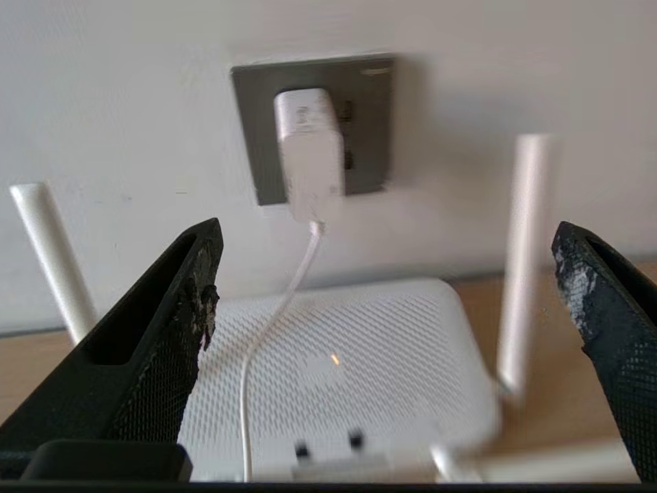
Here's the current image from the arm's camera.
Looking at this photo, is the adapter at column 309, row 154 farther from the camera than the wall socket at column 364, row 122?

No.

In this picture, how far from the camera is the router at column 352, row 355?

About 28.8 centimeters.

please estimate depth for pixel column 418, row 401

About 25.9 centimeters.

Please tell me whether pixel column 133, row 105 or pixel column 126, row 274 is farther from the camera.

Pixel column 126, row 274.

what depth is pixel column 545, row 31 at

About 24.4 centimeters.

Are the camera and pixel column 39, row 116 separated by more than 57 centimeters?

No.

